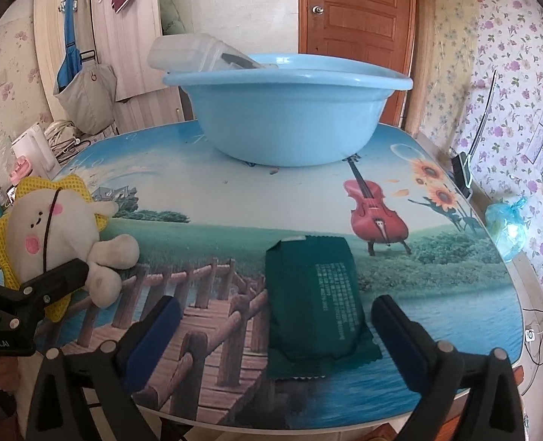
Question: Looking at this photo, what's the depth of the dark green foil packet at (315, 299)? I need it in centimetres.
Answer: 11.4

Question: I need the actual distance from the surface at (259, 111) to the dark green foil packet at (315, 299), not the on-screen one. I need it in centimetres.
Answer: 12.7

Question: Say how far the surface at (154, 114) is from the surface at (184, 175). I need it in centimetres.
Answer: 97.4

Question: If I drew a straight line from the surface at (108, 88) to the surface at (224, 337), how long would it be? I need it in centimetres.
Answer: 108.2

Question: What is the distance between the camera and the surface at (108, 88)? I need it in centimetres.
Answer: 67.8

Question: In three-dimensional space, how far apart are the surface at (404, 68) and the surface at (105, 339)? I need it in centimetres.
Answer: 206.4

Question: quick check: the surface at (259, 111) or the surface at (184, 175) closer to cam?
Answer: surface at (259, 111)

Question: How do the surface at (224, 337) and the surface at (154, 114) compare, which is closer to the camera?
Answer: surface at (224, 337)

